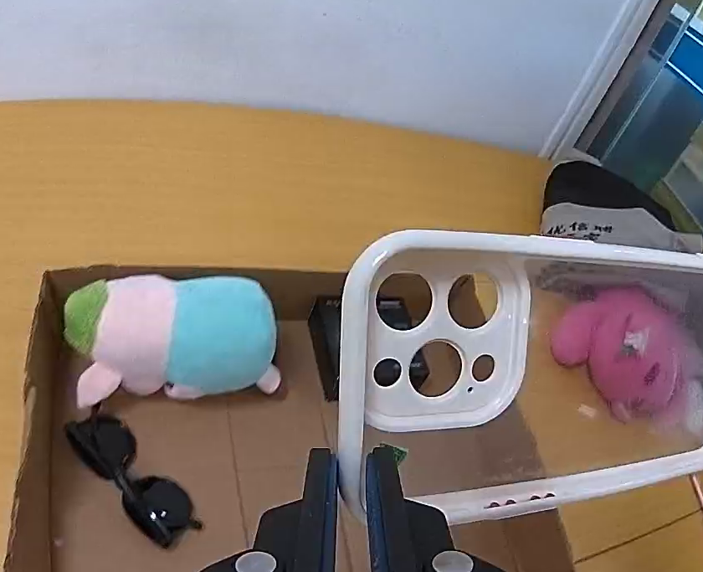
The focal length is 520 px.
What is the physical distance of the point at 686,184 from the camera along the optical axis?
0.851 m

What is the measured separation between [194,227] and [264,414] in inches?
10.47

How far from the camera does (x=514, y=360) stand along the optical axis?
12.4cm

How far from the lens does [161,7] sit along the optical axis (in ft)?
2.192

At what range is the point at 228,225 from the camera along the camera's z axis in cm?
62.8

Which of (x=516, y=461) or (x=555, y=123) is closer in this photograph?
(x=516, y=461)

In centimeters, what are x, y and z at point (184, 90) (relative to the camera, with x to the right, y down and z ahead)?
(-27.7, -33.3, 78.9)

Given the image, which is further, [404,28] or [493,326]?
[404,28]

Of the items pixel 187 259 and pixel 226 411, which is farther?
pixel 187 259

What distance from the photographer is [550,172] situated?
102.0 centimetres

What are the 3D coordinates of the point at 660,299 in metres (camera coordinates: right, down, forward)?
(0.092, 0.002, 0.133)

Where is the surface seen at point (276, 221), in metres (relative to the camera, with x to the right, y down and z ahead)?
(-0.097, -0.084, 0.661)

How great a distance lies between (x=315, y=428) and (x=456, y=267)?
38.1cm

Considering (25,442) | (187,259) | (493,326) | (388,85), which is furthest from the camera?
(388,85)

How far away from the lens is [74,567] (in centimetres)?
31.7

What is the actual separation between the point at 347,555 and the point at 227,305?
236mm

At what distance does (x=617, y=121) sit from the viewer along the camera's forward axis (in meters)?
0.980

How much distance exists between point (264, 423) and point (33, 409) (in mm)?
212

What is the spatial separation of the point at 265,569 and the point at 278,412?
409mm

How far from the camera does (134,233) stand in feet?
1.886

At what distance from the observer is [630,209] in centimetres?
77.2

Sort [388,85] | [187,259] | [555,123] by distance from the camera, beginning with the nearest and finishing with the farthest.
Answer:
1. [187,259]
2. [388,85]
3. [555,123]

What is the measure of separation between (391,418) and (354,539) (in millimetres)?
343
